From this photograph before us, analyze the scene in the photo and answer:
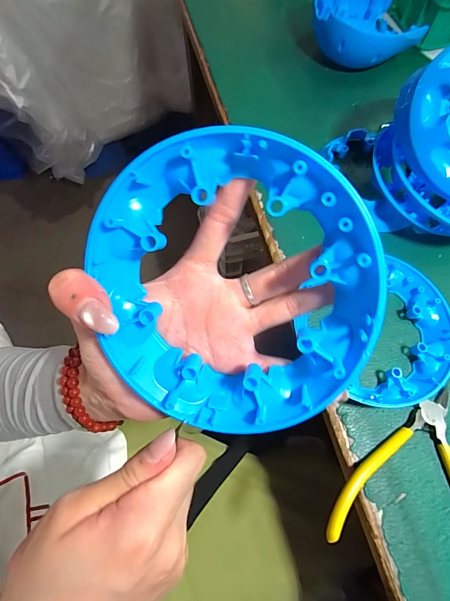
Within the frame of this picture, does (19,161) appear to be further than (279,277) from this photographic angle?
Yes

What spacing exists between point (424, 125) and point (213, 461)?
0.441 m

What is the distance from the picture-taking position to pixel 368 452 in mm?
269

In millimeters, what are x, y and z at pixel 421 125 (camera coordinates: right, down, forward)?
(158, -141, 255)

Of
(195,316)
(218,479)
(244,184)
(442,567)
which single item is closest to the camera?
(244,184)

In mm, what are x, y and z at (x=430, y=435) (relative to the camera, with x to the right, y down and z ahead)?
(168, 109, 272)

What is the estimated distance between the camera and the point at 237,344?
0.605 feet

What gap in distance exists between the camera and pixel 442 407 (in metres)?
0.274

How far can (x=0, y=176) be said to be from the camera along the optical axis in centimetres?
134.9

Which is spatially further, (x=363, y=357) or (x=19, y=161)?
(x=19, y=161)

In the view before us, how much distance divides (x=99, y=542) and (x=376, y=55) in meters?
0.538

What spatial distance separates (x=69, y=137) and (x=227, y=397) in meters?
1.089

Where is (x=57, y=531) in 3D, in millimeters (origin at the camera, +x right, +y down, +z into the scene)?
(-70, 96, 148)

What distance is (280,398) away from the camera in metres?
0.171

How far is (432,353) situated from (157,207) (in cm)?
25.5

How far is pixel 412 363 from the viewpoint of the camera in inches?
11.54

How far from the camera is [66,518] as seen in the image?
0.151 meters

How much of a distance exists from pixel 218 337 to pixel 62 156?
1.064 metres

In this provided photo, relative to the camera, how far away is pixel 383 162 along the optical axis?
12.35 inches

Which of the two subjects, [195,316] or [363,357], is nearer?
[363,357]

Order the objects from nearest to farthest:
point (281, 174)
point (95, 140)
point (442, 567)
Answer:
point (281, 174) < point (442, 567) < point (95, 140)

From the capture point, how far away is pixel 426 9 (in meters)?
0.419
